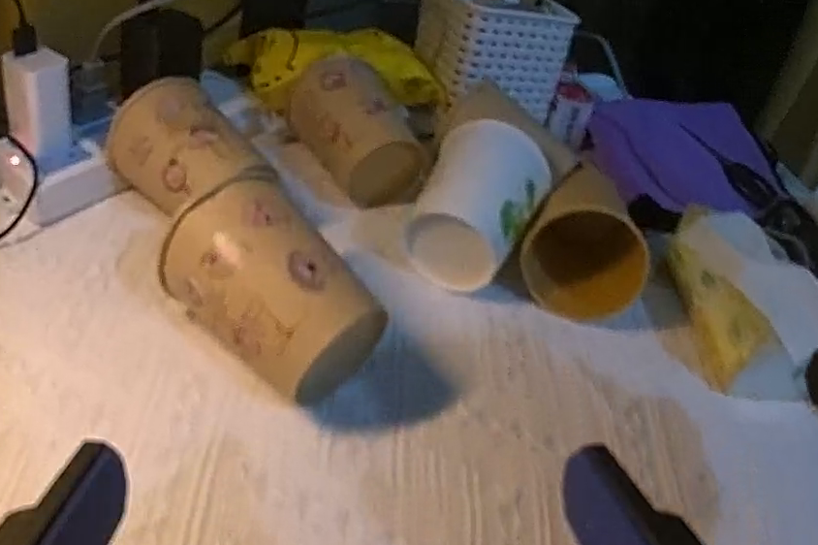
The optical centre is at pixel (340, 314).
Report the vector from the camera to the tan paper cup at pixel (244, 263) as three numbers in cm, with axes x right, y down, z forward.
(-3.7, -1.2, 23.0)

